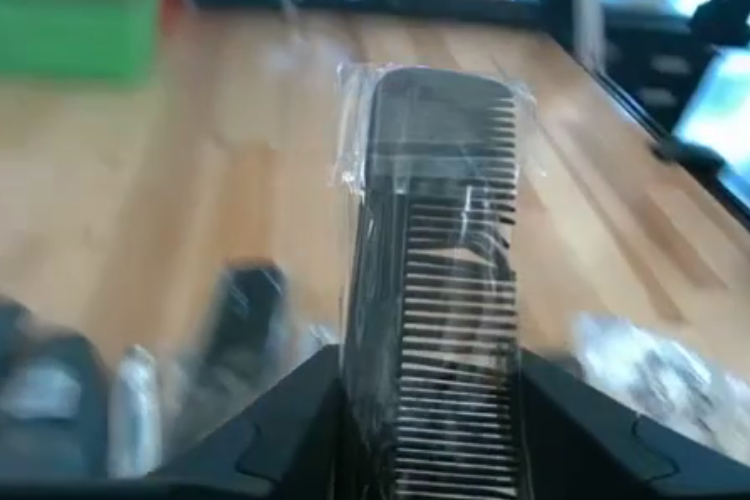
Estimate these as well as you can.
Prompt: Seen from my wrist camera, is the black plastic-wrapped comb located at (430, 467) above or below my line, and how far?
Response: down by 0.5 cm

